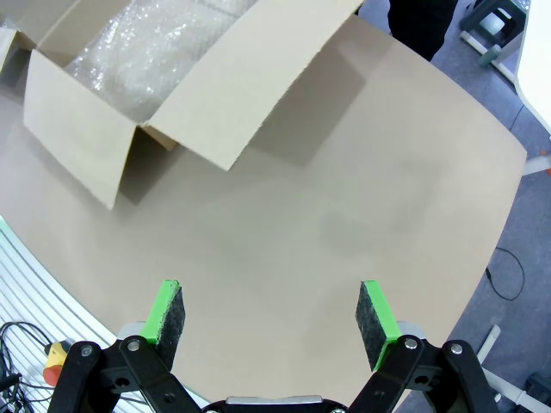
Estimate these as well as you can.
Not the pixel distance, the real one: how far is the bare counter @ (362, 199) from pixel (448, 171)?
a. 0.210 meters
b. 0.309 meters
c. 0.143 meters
c
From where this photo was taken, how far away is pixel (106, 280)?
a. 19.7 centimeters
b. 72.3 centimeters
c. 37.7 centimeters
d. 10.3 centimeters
c
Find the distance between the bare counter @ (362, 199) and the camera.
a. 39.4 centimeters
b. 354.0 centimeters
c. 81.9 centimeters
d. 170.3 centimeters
a
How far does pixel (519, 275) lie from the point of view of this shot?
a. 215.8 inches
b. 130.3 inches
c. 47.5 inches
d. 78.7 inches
c
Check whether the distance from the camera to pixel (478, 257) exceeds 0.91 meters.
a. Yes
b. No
b
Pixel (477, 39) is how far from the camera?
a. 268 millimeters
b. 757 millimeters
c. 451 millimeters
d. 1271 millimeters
d
